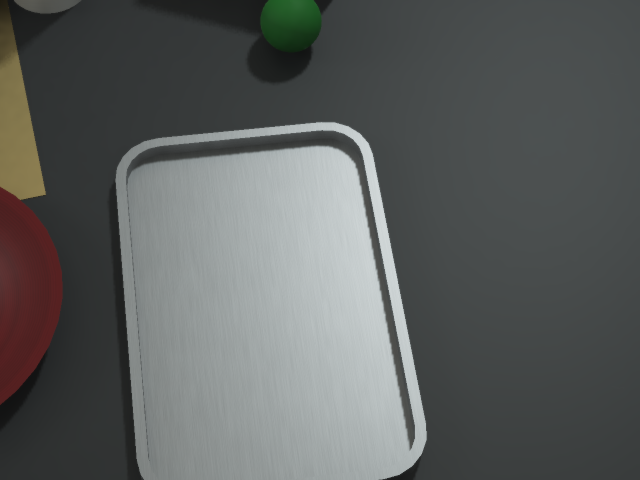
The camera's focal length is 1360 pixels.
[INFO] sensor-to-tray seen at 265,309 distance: 85 centimetres
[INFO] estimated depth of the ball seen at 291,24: 93 centimetres
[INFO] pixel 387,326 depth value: 85 centimetres
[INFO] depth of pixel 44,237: 85 centimetres
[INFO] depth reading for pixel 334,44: 97 centimetres
